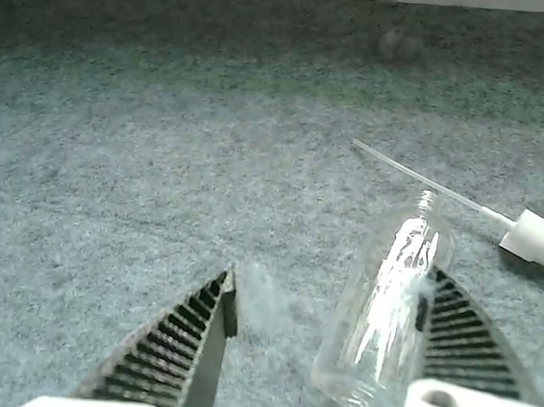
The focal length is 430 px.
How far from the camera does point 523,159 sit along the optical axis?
0.274 m

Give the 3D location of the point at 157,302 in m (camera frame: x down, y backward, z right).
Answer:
(0.052, -0.223, -0.060)

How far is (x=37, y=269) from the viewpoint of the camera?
24.0 centimetres

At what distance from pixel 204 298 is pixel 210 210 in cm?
14.0

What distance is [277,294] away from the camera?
8.74 inches

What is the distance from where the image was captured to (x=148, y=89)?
13.53 inches

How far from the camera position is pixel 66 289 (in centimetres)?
23.1

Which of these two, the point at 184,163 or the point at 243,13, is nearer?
the point at 184,163

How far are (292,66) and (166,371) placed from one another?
29.9 centimetres

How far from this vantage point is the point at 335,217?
0.251 metres

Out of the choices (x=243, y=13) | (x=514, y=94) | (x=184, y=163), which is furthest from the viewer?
(x=243, y=13)

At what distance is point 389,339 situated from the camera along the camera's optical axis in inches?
6.88

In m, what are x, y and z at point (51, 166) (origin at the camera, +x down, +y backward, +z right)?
(-0.025, -0.293, -0.150)

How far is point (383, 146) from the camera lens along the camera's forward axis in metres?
0.287

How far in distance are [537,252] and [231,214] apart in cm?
16.0

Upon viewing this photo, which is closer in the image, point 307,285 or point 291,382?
point 291,382

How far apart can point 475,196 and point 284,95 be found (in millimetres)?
151

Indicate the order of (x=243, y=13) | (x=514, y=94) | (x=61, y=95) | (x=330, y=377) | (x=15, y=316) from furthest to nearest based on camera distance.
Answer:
(x=243, y=13), (x=61, y=95), (x=514, y=94), (x=15, y=316), (x=330, y=377)

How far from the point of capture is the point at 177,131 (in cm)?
30.9

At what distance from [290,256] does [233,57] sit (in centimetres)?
20.4

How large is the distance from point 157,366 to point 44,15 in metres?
0.456

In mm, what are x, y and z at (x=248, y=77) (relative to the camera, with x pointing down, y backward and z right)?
(-100, -346, -19)
